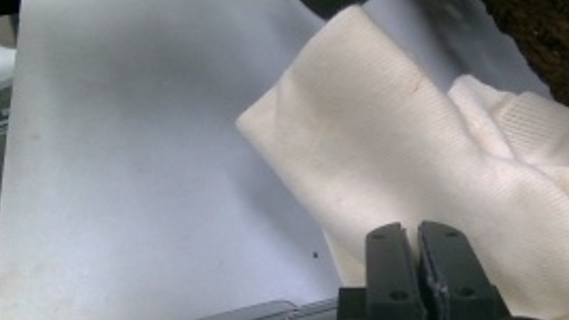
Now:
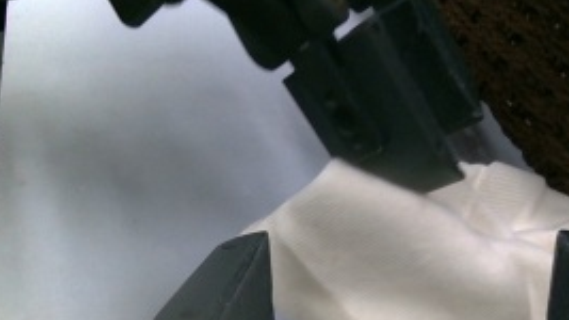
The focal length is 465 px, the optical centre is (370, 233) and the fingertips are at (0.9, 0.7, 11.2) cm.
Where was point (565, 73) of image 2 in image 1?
out of view
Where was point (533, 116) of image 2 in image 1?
[561, 43]
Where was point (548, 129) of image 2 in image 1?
out of view
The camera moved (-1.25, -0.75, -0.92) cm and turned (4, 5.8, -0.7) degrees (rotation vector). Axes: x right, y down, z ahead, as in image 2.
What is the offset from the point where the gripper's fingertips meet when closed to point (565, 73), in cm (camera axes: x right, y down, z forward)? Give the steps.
In image 1: out of view, so can't triangulate
Estimated depth ≈ 15.3 cm
Right of the camera = (x - centre x) · depth / focal length = (565 - 370) · 15.3 / 465 = 6.4 cm
Down from the camera = (y - centre y) · depth / focal length = (73 - 233) · 15.3 / 465 = -5.3 cm
Offset = (right, down, depth) - fingertips = (6.4, -5.3, 15.3) - (0.9, 0.7, 11.2) = (5.5, -6.0, 4.1) cm
Would the fingertips close on that exact spot? no
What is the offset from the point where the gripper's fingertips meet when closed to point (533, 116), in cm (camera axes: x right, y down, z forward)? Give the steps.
In image 1: (561, 43)
Lens distortion: small
Corrected for the turn = (561, 43) rotated by (-4, -5.8, 0.7) degrees = (506, 88)
Parallax in y = 88 - 116 = -28 px
Pixels from centre = 88 - 233 = -145 px
Depth = (focal length · move down - pixels from centre · move ahead) / parallax = (465 · (-0.75) - (-145) · (-0.92)) / (-28) = (-348.75 - 133.4) / (-28) = -482.15 / (-28) = 17.2 cm
Right of the camera = (x - centre x) · depth / focal length = (533 - 370) · 17.2 / 465 = 6.0 cm
Down from the camera = (y - centre y) · depth / focal length = (116 - 233) · 17.2 / 465 = -4.3 cm
Offset = (right, down, depth) - fingertips = (6.0, -4.3, 17.2) - (0.9, 0.7, 11.2) = (5.1, -5.0, 6.0) cm
Would the fingertips close on that exact spot? no
